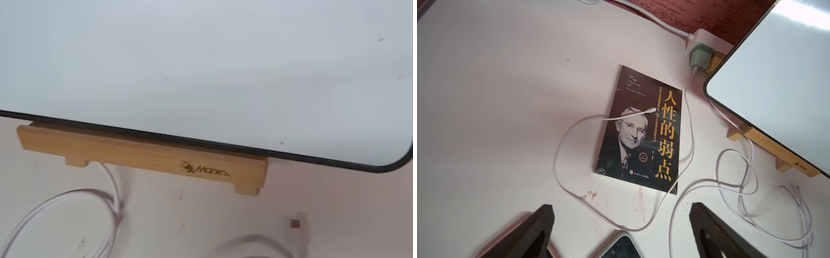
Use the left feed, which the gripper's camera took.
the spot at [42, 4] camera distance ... 9.6 inches
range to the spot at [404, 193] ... 10.4 inches
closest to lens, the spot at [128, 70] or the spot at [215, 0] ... the spot at [215, 0]
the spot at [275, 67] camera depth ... 8.4 inches
